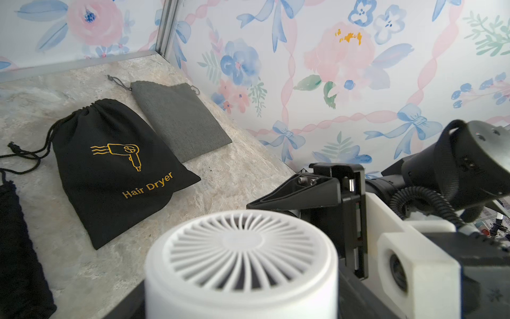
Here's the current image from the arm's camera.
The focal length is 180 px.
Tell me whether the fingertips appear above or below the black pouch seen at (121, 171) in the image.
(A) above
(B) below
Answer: B
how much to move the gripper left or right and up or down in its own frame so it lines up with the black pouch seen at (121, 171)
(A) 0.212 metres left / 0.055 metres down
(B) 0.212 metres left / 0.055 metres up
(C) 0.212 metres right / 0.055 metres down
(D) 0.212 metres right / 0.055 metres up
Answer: A
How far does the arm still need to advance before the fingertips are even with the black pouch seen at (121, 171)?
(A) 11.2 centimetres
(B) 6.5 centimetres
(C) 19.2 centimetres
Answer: C
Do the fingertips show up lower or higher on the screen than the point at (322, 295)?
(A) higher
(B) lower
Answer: A
